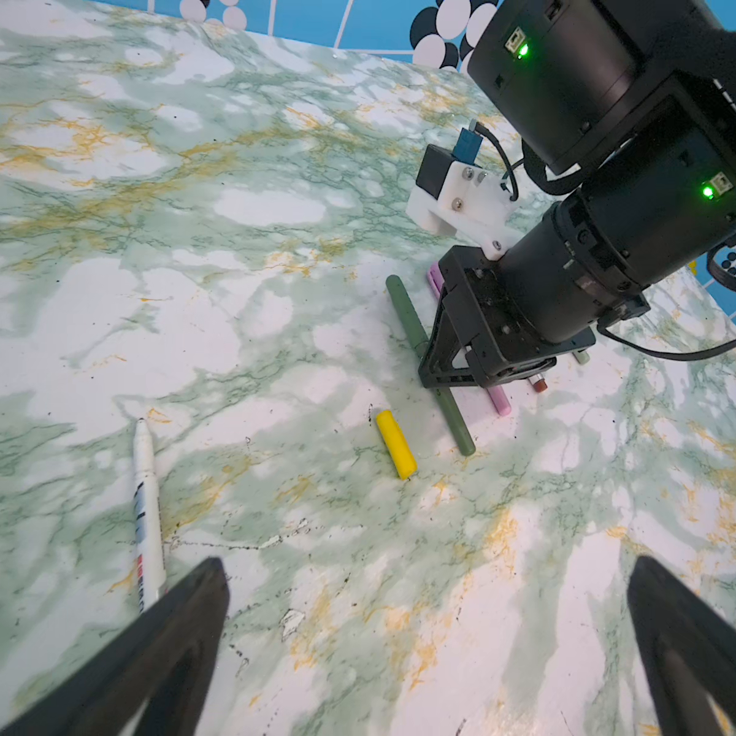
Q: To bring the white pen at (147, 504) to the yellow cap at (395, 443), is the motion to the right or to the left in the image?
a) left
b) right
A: b) right
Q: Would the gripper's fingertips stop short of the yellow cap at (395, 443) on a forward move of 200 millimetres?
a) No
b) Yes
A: a) No
